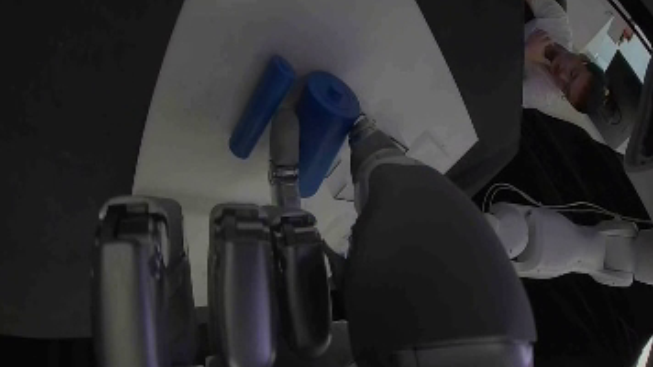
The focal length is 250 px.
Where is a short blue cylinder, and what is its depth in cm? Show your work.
Location: (277, 76)
Opposite edges: (238, 157), (285, 62)
Span in pixels = sqrt((285 - 238)^2 + (157 - 62)^2) = 106 px
Actual span: about 5.1 cm
Distance from the camera = focal length * actual span / span in pixels = 250 * 5.1 / 106 = 12.0 cm
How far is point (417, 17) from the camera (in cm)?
14.2
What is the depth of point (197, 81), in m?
0.106
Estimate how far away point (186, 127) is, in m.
0.119
